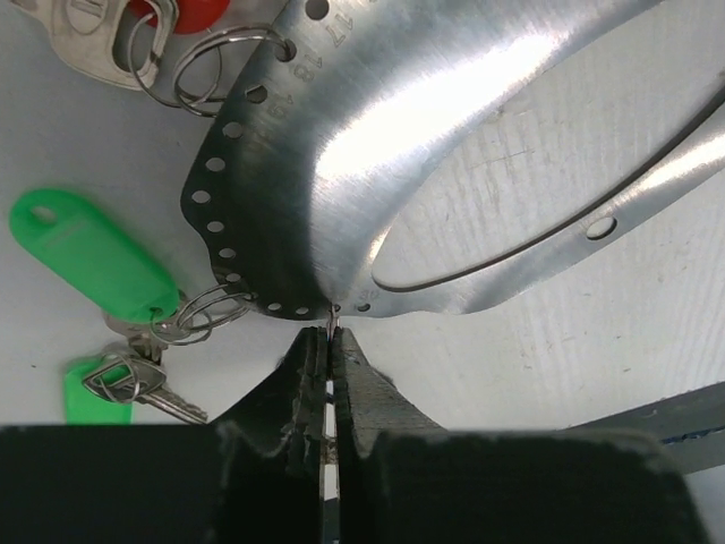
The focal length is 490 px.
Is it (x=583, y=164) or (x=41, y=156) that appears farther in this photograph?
(x=583, y=164)

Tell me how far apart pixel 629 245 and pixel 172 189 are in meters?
0.137

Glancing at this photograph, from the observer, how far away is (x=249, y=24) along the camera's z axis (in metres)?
0.091

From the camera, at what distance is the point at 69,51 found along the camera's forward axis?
0.089m

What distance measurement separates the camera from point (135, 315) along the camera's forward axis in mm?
135

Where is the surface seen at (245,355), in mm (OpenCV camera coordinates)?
(-39, 28, 163)

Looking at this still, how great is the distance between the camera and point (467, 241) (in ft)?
0.476

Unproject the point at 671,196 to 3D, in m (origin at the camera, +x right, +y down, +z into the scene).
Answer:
(0.089, -0.022, 0.147)

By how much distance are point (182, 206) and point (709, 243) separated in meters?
0.164

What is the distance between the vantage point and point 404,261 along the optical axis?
5.71 inches

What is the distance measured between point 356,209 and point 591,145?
0.063 metres

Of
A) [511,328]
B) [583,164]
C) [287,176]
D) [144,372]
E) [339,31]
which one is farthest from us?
[511,328]

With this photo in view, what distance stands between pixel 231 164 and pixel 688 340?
0.199 metres

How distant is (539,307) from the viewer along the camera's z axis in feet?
0.569

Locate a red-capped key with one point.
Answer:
(190, 13)

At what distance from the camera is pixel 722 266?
17.6 cm

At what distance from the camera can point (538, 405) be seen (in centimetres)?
22.6

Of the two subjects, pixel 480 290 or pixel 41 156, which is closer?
pixel 41 156
